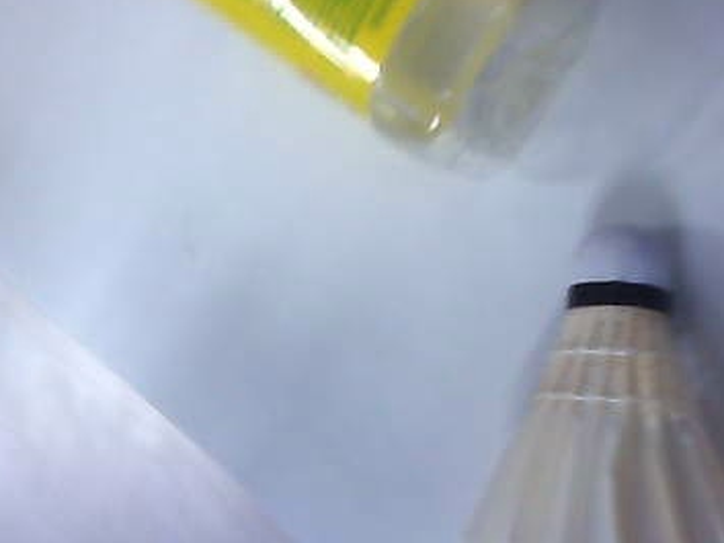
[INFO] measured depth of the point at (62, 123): 35 centimetres
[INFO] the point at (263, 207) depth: 31 centimetres
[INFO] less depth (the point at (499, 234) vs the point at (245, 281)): The point at (499, 234)
